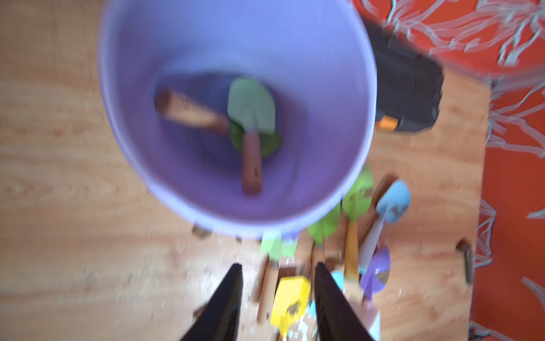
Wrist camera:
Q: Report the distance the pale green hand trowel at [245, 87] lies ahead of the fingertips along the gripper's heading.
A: 22.3 centimetres
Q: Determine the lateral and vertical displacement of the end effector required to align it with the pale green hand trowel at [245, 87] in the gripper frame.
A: left: 4.2 centimetres, up: 5.8 centimetres
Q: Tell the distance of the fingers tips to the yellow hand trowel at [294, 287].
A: 28.9 centimetres
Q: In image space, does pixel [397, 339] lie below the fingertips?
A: yes
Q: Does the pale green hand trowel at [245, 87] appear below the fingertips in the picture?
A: no
